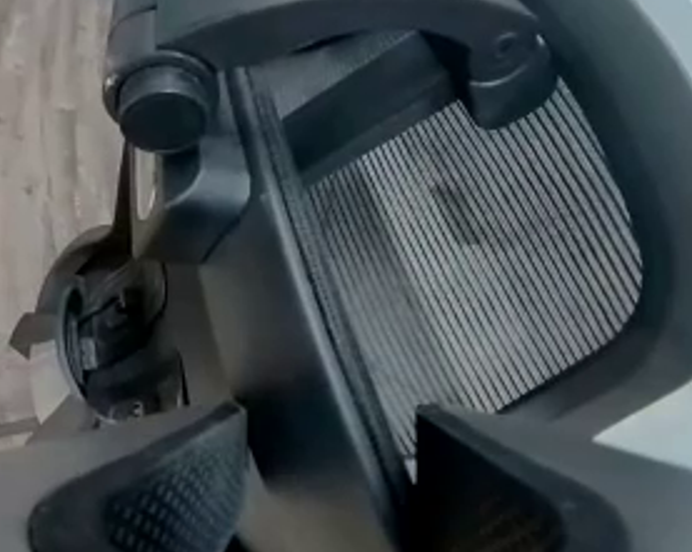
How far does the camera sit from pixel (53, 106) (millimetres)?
963

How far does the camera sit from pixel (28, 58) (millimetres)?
921

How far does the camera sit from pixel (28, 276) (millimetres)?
780

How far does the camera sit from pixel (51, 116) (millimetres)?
948

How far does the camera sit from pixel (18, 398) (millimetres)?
676

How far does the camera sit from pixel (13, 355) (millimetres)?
698

